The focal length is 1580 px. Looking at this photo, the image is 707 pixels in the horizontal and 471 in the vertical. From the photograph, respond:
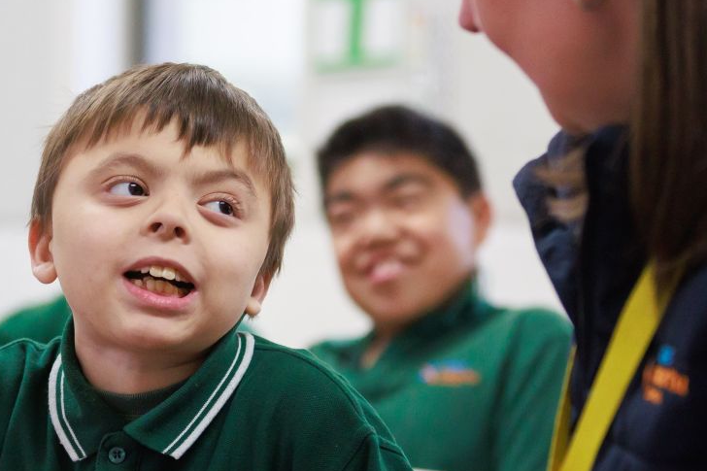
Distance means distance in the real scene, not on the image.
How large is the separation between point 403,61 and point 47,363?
7.80 ft

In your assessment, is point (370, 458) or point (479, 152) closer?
point (370, 458)

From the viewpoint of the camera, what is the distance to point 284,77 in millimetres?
4247

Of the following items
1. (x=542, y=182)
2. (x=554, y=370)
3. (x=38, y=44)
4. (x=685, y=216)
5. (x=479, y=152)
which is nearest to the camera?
(x=685, y=216)

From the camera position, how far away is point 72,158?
120 cm

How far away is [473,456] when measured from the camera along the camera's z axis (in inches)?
85.8

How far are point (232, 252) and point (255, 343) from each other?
90 mm

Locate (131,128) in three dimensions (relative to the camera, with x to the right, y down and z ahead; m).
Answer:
(-0.17, -0.08, 1.17)

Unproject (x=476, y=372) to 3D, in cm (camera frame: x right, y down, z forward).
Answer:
(17, 19, 227)

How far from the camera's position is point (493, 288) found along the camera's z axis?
129 inches

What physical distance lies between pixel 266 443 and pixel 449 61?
2.34 metres

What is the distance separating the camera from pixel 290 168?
1272 mm

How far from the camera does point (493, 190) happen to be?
3276 mm

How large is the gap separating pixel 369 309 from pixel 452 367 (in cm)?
24

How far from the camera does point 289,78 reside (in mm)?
4217

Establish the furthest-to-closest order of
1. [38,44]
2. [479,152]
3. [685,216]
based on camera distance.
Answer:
[38,44], [479,152], [685,216]

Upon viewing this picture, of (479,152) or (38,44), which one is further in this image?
(38,44)

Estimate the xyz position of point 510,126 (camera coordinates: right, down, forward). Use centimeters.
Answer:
(32, -22, 325)

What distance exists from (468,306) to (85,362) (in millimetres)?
1284

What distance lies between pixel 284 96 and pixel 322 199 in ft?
5.31

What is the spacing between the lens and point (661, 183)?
35.0 inches

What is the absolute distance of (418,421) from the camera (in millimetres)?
2255

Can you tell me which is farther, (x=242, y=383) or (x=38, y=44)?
(x=38, y=44)
